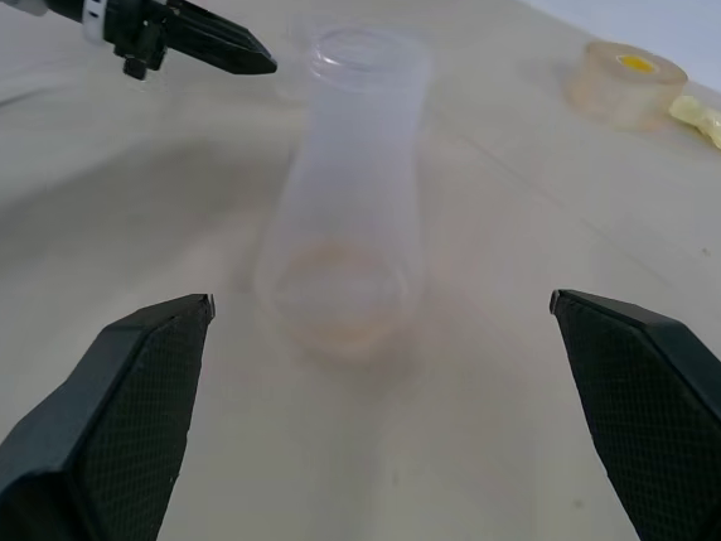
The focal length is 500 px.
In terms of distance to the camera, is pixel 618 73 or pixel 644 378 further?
pixel 618 73

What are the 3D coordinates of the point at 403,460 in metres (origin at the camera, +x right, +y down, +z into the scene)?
(0.018, 0.078, 0.203)

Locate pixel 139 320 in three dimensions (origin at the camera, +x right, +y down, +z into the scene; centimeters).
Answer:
(-3.5, 0.8, 7.9)

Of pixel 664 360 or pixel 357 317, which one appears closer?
pixel 664 360

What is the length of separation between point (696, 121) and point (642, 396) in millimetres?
539

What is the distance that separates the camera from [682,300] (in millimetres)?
304

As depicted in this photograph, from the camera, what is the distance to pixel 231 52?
0.309 meters

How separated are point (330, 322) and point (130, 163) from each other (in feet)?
0.621

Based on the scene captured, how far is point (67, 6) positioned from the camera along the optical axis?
0.289 m

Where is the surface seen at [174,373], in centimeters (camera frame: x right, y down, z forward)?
(-3.0, 1.7, 8.0)

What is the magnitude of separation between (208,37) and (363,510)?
27.5 centimetres

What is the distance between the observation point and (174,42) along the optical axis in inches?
11.80

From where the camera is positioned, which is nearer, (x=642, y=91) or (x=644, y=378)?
(x=644, y=378)

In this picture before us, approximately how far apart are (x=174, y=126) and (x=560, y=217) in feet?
0.956

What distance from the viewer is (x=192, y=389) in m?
0.089

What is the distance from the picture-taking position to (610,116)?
1.577 feet

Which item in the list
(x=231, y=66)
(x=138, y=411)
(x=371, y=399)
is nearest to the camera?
(x=138, y=411)

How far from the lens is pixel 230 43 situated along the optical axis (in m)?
0.306

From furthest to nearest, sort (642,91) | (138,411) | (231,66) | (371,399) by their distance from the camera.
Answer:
(642,91), (231,66), (371,399), (138,411)

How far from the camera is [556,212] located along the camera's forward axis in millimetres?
359

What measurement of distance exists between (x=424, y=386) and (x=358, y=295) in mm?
64

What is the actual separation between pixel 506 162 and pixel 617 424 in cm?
35.2

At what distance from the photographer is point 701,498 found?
61mm
